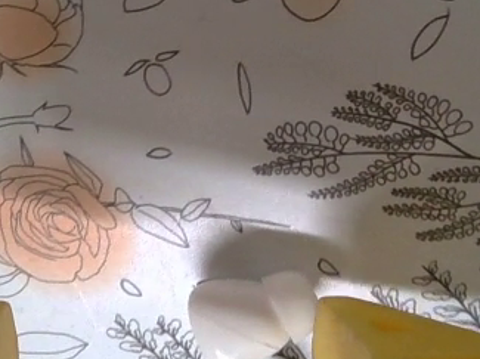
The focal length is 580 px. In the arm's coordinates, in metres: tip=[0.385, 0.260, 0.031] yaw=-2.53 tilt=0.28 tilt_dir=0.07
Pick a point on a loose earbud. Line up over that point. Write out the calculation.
Loose earbud: at (254, 331)
Where the gripper would land: (184, 269)
Gap right in the image ≈ 0.014 m
Gap up in the image ≈ -0.005 m
Image right, in the arm's axes = (cos(yaw), sin(yaw)) = (cos(-2.53), sin(-2.53)) = (-0.819, -0.574)
Image up, in the arm's axes = (-sin(yaw), cos(yaw)) = (0.574, -0.819)
Move = gap right * image right + gap up * image up = 0.014 * (-0.819, -0.574) + (-0.005) * (0.574, -0.819) = (-0.014, -0.004) m
Goal = tip + move = (0.385, 0.260) + (-0.014, -0.004) = (0.371, 0.256) m
Length of the move = sqrt((-0.014)^2 + (-0.004)^2) = 0.015 m
Lined up to begin with (within 0.02 m)? 0.015 < 0.02, so yes
